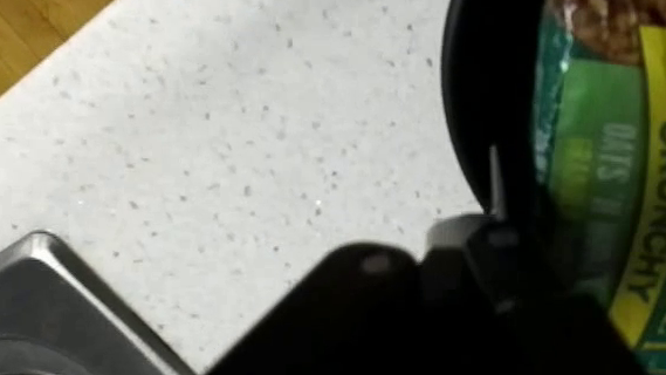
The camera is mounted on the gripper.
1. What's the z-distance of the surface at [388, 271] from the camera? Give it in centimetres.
about 11.9 cm
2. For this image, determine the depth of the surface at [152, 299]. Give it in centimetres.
about 33.1 cm
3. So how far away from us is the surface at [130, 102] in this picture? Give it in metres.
about 0.292 m
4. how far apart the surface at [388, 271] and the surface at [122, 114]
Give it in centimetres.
about 19.5 cm
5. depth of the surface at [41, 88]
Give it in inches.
about 11.9 in
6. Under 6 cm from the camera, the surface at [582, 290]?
nope
